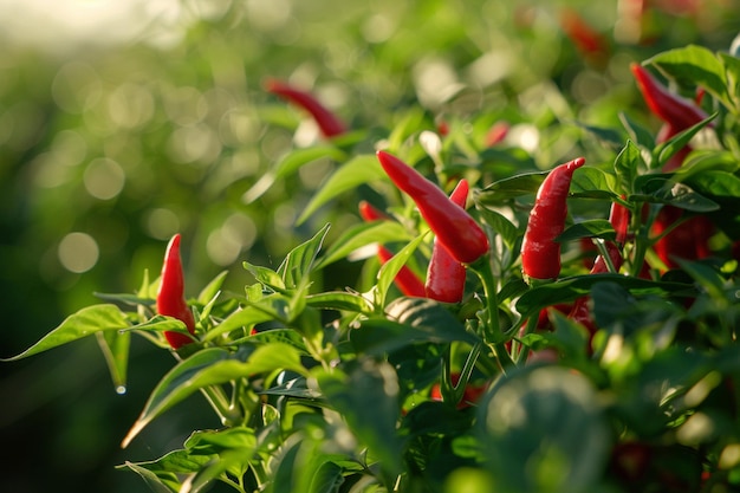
Q: Which is closer to where the photo was taken from, the sunlit leaf at [344, 181] or the green stem at [492, 313]? Format: JSON
A: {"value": "green stem"}
Q: Which of the dark green leaf at [368, 407] and the red chili pepper at [547, 224] is at the front, depth-wise? Format: JSON
A: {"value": "dark green leaf"}
Q: Which is at a greater distance from the camera, point [482, 259] or point [629, 378]? Format: JSON
A: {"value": "point [482, 259]"}
Q: Camera-to-green leaf at [209, 376] range? Report lengths in m. Format: JSON
A: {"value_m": 0.526}
Q: What's the depth to point [450, 422]? Report lengths in m. Format: JSON
A: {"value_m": 0.553}
Q: Tell me the distance from the camera to point [550, 203]. Report lengths in m. Format: JSON
A: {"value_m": 0.600}
